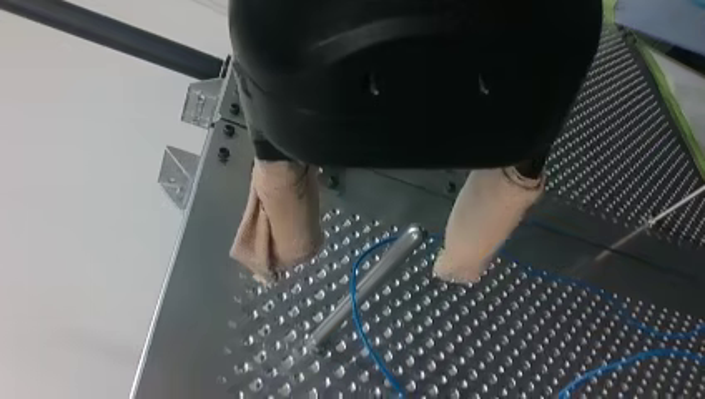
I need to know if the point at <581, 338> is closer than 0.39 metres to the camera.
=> No
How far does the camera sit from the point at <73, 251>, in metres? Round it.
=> 0.35 metres
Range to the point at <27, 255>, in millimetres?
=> 333 millimetres
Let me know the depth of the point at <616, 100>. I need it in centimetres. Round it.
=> 90 centimetres
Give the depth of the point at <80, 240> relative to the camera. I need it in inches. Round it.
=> 14 inches
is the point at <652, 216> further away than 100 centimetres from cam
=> No
